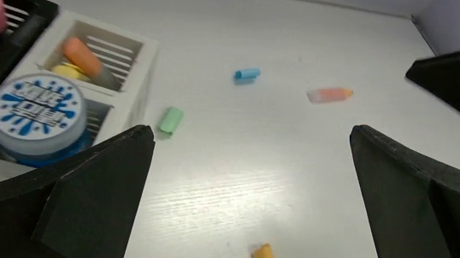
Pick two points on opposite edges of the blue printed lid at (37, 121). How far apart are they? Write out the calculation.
Physical size ≈ 6.4 cm
Edges: (37, 74), (37, 155)
Size in the image = 155 − 74 = 81 px
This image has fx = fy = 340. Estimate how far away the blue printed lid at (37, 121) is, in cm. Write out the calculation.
Depth = focal length × physical size ÷ size in the image = 340 × 6.4 ÷ 81 = 26.9 cm
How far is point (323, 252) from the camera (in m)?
0.446
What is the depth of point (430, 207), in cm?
8.0
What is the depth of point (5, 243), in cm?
6.7
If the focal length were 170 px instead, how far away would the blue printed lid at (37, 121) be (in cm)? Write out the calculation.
Depth = focal length × physical size ÷ size in the image = 170 × 6.4 ÷ 81 = 13.4 cm
